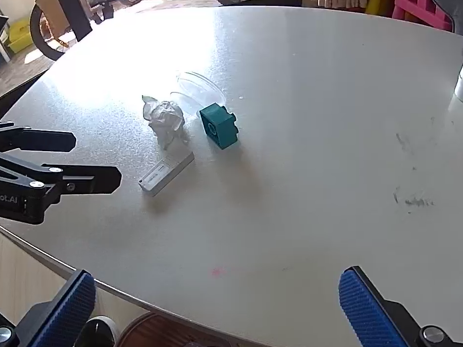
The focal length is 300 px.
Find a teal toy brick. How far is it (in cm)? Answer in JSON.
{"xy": [216, 119], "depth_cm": 27.2}
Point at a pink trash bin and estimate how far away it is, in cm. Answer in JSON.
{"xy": [148, 345], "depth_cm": 48.7}
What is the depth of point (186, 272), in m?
0.224
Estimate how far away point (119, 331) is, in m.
0.638
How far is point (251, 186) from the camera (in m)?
0.260
